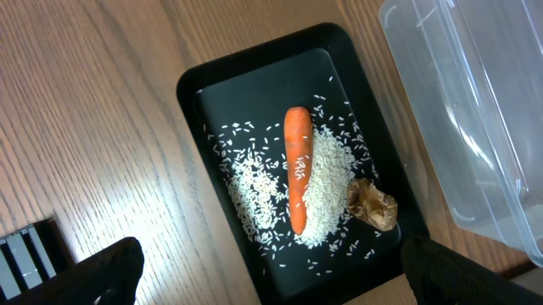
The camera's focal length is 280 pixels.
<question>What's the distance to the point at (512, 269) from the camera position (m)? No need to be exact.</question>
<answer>0.34</answer>
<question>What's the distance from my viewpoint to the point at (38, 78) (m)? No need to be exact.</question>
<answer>0.29</answer>
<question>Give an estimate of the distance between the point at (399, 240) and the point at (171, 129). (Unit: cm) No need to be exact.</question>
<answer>29</answer>
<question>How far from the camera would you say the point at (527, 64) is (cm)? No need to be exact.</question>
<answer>31</answer>
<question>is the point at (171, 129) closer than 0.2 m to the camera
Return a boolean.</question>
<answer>false</answer>
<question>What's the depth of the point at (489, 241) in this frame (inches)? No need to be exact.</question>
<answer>13</answer>
